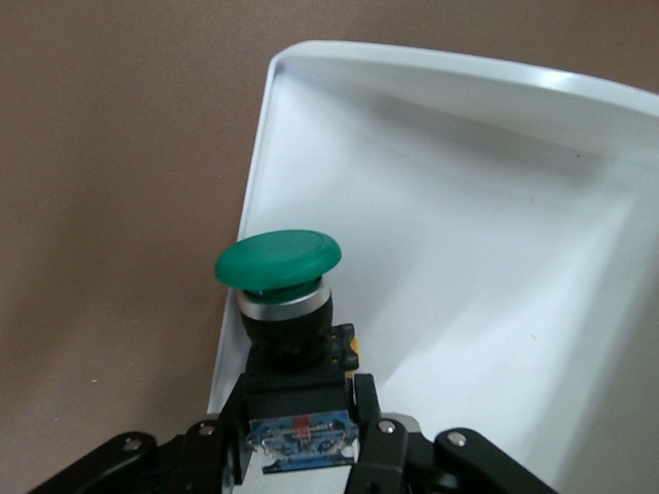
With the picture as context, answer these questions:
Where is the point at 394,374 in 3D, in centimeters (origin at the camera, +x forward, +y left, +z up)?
(22.6, -3.6, -7.1)

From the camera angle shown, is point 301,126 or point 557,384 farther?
point 557,384

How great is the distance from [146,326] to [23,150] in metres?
0.11

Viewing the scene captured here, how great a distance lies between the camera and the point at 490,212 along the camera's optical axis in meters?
0.21

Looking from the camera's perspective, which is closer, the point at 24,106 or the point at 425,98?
the point at 425,98

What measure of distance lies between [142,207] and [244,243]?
107 millimetres

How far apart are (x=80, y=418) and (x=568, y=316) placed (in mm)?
295

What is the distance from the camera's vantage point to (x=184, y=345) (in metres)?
0.24

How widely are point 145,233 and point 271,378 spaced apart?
136mm

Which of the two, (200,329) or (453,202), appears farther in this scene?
(200,329)

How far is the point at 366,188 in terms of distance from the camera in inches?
7.58

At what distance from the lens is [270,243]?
0.470 ft

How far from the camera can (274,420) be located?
0.13m

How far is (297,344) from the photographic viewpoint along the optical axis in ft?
0.42

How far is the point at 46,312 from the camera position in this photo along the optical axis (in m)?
0.23

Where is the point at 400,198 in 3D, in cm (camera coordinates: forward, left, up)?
(20.0, -3.4, 2.5)

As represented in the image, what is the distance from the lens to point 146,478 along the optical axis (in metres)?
0.10

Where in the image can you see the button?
(278, 269)
